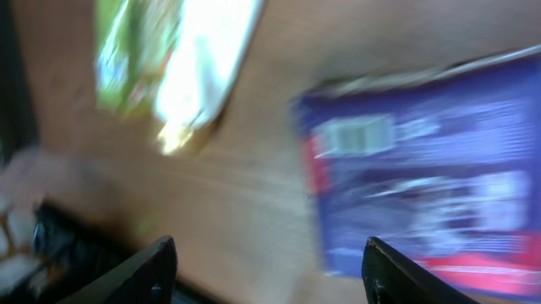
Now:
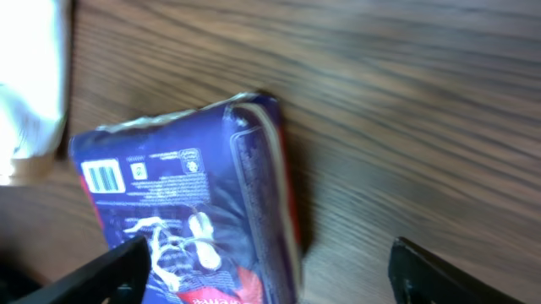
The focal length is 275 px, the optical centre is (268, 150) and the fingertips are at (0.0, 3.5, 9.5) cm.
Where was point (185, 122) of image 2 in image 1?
[483, 74]
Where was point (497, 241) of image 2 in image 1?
out of view
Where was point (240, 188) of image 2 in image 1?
out of view
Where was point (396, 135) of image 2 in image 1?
out of view
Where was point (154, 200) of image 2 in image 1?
[434, 159]
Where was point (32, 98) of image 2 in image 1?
[218, 59]
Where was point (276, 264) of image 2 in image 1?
out of view
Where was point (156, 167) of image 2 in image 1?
[445, 123]
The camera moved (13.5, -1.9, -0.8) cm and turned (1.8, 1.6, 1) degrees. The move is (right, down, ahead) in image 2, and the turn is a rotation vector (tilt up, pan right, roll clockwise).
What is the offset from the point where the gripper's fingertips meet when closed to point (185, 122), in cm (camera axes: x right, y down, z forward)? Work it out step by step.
Same point in image 1: (483, 74)
Lens distortion: small
Without the rotation = (483, 74) rotated by (-1.8, -1.6, -1) degrees = (468, 81)
Disparity in x = 468 − 185 = 283 px
Pixels from centre = 468 − 268 = 200 px
Depth = (focal length × move right − pixels from centre × move ahead) ÷ disparity = (275 × 13.5 − 200 × (-0.8)) ÷ 283 = (3712.5 − (-160)) ÷ 283 = 3872.5 ÷ 283 = 13.7 cm
Right of the camera = (x − centre x) × depth ÷ focal length = (185 − 268) × 13.7 ÷ 275 = -4.1 cm
Down from the camera = (y − centre y) × depth ÷ focal length = (122 − 150) × 13.7 ÷ 275 = -1.4 cm
Offset = (right, down, depth) − fingertips = (-4.1, -1.4, 13.7) − (0.0, 3.5, 9.5) = (-4.1, -4.9, 4.2) cm
Between the fingers? no
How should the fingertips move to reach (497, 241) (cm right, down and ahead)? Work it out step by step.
Same point in image 1: out of view, so can't triangulate
Depth ≈ 14.3 cm
Right of the camera ≈ 12.1 cm
Down from the camera ≈ 4.8 cm
Offset = (right, down, depth) − fingertips = (12.1, 4.8, 14.3) − (0.0, 3.5, 9.5) = (12.1, 1.3, 4.8) cm
Between the fingers? no
